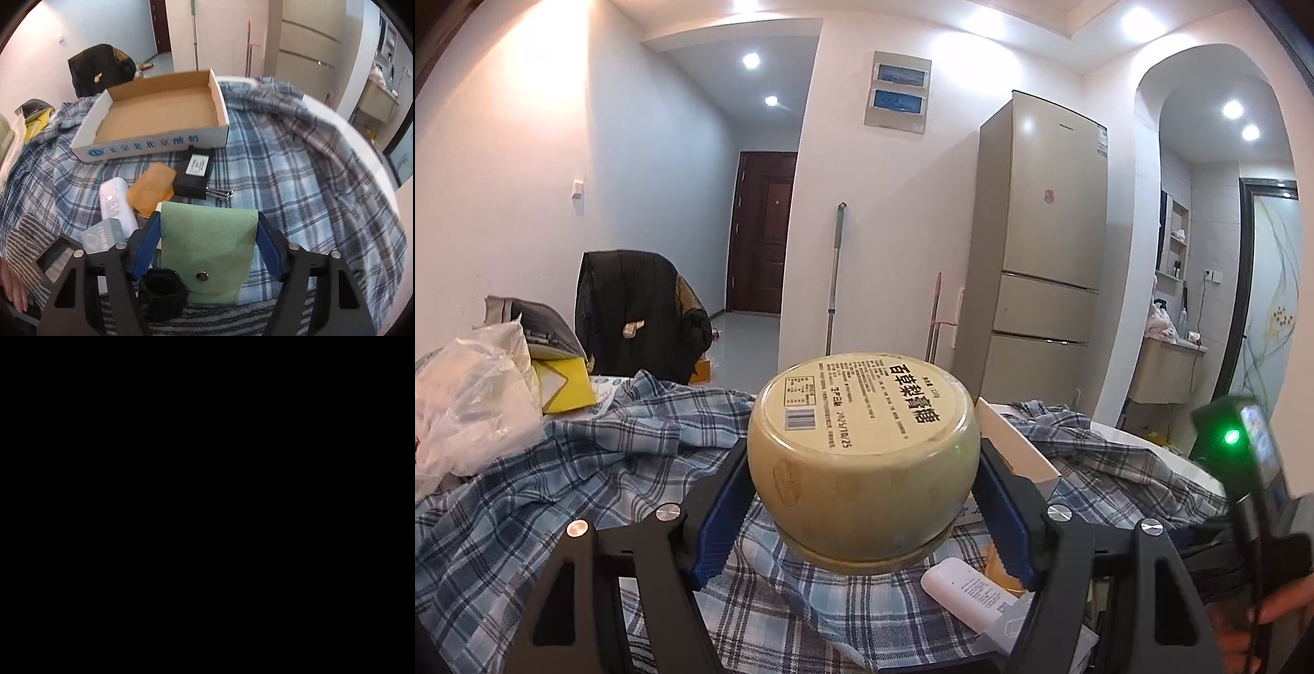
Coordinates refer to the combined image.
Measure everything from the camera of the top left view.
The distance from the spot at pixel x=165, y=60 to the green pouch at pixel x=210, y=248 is 147.7 inches.
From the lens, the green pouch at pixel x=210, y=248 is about 4.1 inches away.
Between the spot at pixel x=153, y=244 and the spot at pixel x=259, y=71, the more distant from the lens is the spot at pixel x=259, y=71.
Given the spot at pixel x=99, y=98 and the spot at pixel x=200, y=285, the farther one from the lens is the spot at pixel x=99, y=98.
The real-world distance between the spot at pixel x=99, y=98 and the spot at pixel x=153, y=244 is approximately 12.7 inches.
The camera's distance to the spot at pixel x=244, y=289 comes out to 4.6 inches.
